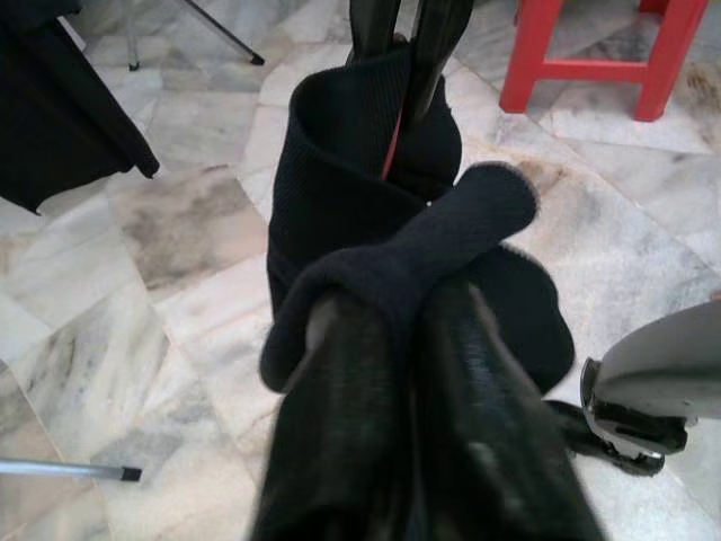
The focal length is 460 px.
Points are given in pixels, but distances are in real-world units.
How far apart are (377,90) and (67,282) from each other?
3.721ft

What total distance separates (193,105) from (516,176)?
1.274 meters

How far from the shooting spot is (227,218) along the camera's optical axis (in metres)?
1.033

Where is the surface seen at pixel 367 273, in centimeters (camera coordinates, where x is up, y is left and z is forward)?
(-0.1, 0.0, 7.0)

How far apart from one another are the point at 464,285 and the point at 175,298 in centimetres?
98.5

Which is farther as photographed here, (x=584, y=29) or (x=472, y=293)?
(x=584, y=29)

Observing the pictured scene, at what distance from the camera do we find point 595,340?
0.781 metres

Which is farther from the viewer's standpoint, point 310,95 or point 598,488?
point 598,488

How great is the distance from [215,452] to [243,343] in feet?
0.672

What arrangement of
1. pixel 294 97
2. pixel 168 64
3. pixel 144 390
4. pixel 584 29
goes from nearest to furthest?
pixel 294 97, pixel 144 390, pixel 584 29, pixel 168 64

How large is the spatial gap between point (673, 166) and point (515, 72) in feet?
1.213

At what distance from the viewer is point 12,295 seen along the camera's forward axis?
104.3 cm

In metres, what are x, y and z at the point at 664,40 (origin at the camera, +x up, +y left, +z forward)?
(0.422, -0.549, 0.828)

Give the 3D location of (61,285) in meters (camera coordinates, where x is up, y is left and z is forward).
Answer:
(-0.037, 0.696, 1.030)

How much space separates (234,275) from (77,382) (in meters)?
0.385

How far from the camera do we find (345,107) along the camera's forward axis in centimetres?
13.2

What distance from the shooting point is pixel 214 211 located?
1046mm

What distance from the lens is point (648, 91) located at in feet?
2.996

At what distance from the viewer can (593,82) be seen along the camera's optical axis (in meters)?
1.010

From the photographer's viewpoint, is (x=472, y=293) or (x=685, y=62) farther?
(x=685, y=62)

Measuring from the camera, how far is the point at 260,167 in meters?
1.080

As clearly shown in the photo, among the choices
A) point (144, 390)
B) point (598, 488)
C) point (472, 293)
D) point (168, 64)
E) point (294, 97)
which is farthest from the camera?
point (168, 64)

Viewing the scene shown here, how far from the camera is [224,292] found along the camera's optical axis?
37.50 inches
